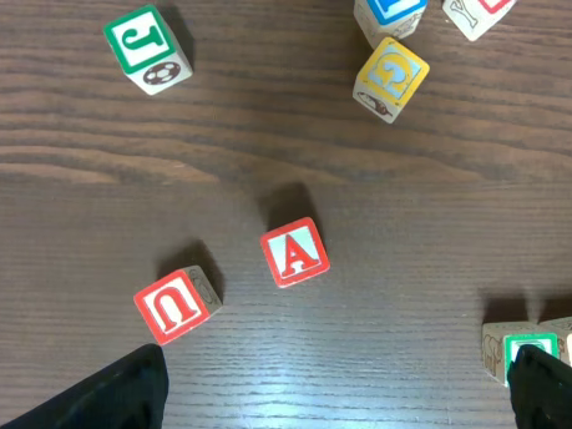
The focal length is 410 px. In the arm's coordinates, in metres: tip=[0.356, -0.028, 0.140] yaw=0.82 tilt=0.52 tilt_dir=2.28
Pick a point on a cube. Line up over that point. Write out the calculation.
Cube: pixel (294, 251)
Spot straight below the gripper: (317, 295)
Offset right in the image ~ -0.014 m
Offset up in the image ~ 0.027 m
Image right, in the arm's axes = (cos(yaw), sin(yaw)) = (cos(0.82), sin(0.82)) = (0.682, 0.731)
Image up, in the arm's axes = (-sin(yaw), cos(yaw)) = (-0.731, 0.682)
Move = offset right * image right + offset up * image up = -0.014 * (0.682, 0.731) + 0.027 * (-0.731, 0.682) = (-0.029, 0.008) m
Goal = tip + move = (0.356, -0.028) + (-0.029, 0.008) = (0.327, -0.020) m
Length of the move = sqrt((-0.029)**2 + 0.008**2) = 0.030 m
Already lined up (within 0.02 m)? 0.030 >= 0.02, so no
